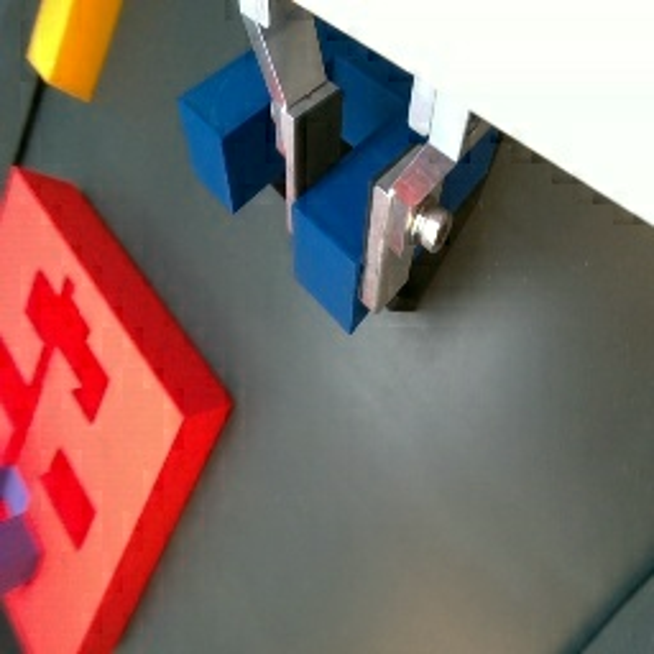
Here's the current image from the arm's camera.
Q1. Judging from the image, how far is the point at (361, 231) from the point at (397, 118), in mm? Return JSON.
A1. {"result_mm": 53}

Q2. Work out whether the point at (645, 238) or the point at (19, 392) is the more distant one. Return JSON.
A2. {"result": "point at (19, 392)"}

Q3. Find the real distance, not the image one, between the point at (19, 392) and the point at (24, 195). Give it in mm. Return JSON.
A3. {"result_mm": 131}

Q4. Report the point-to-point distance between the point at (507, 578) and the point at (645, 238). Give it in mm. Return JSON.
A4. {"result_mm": 149}

